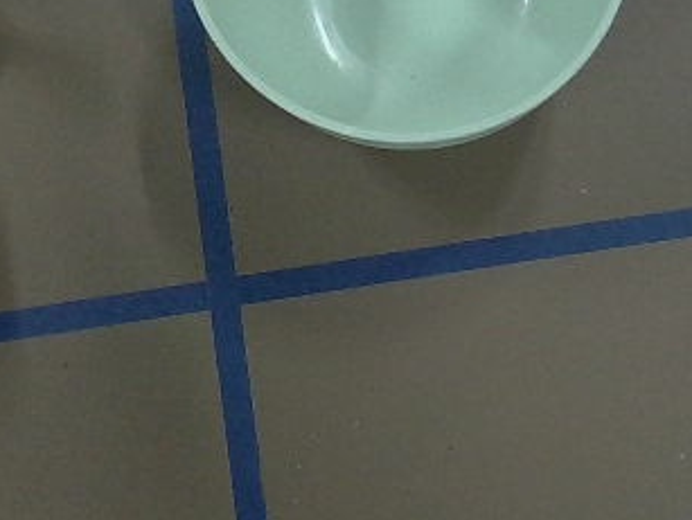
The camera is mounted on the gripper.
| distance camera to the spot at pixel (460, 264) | 35.2 cm. |
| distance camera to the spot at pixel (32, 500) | 35.0 cm. |
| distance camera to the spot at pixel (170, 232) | 36.3 cm. |
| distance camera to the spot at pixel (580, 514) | 33.4 cm. |
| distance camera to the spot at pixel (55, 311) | 36.2 cm. |
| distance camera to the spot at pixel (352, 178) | 36.0 cm. |
